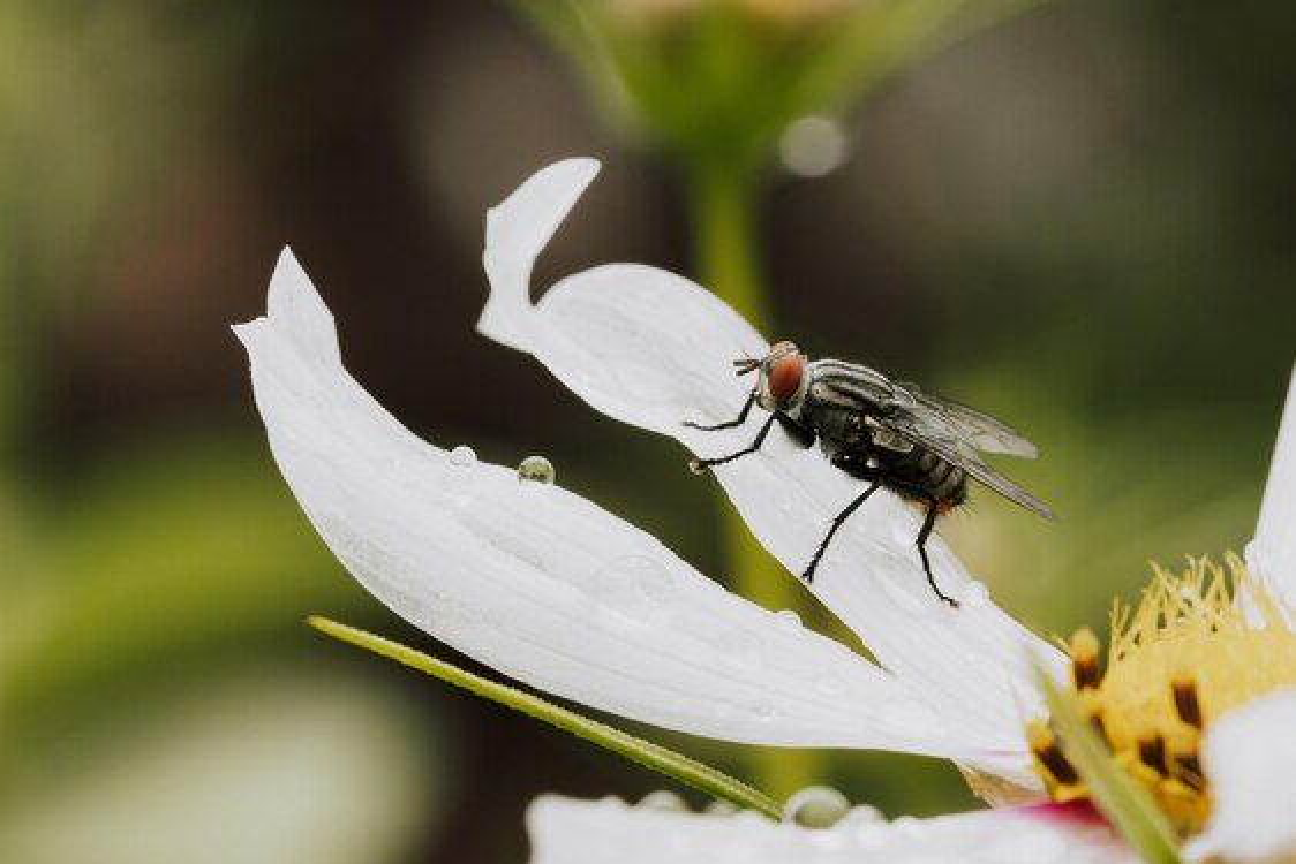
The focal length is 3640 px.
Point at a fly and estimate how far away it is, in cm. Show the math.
Location: (875, 438)
Edges: (736, 369), (1050, 512)
Span in pixels = √((1050 − 736)² + (512 − 369)²) = 345 px
Actual span ≈ 1.2 cm
Distance from the camera = focal length × actual span / span in pixels = 3640 × 1.2 / 345 = 12.7 cm
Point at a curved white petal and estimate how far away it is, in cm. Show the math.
Location: (556, 572)
Edges: (259, 406), (1020, 772)
Span in pixels = √((1020 − 259)² + (772 − 406)²) = 844 px
Actual span ≈ 2.6 cm
Distance from the camera = focal length × actual span / span in pixels = 3640 × 2.6 / 844 = 11.2 cm
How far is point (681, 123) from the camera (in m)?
0.179
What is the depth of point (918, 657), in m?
0.116
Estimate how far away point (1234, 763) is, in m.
0.091
